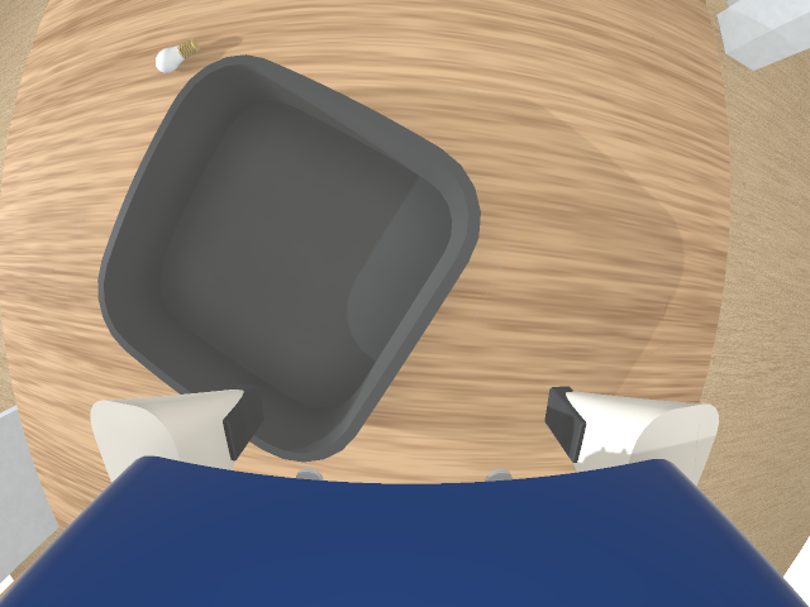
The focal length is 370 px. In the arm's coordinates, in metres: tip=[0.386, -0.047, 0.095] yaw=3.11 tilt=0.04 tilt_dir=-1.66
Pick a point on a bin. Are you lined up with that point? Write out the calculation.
Bin: at (285, 251)
Where the gripper would land: (404, 341)
Error right in the picture ≈ -0.087 m
Error up in the picture ≈ 0.048 m
Picture right, in the arm's axes = (cos(yaw), sin(yaw)) = (cos(3.11), sin(3.11)) = (-1.000, 0.032)
Picture up, in the arm's axes = (-sin(yaw), cos(yaw)) = (-0.032, -1.000)
Move = error right × picture right + error up × picture up = -0.087 × (-1.000, 0.032) + 0.048 × (-0.032, -1.000) = (0.085, -0.051) m
Goal = tip + move = (0.386, -0.047) + (0.085, -0.051) = (0.471, -0.098) m
Length of the move = √(0.085² + (-0.051)²) = 0.099 m
Lined up (within 0.02 m)? 0.099 ≥ 0.02, so no
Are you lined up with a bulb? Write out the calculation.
Bulb: at (175, 56)
Where the gripper would land: (404, 341)
Error right in the picture ≈ -0.189 m
Error up in the picture ≈ 0.217 m
Picture right, in the arm's axes = (cos(yaw), sin(yaw)) = (cos(3.11), sin(3.11)) = (-1.000, 0.032)
Picture up, in the arm's axes = (-sin(yaw), cos(yaw)) = (-0.032, -1.000)
Move = error right × picture right + error up × picture up = -0.189 × (-1.000, 0.032) + 0.217 × (-0.032, -1.000) = (0.182, -0.223) m
Goal = tip + move = (0.386, -0.047) + (0.182, -0.223) = (0.568, -0.270) m
Length of the move = √(0.182² + (-0.223)²) = 0.288 m
Lined up (within 0.02 m)? 0.288 ≥ 0.02, so no
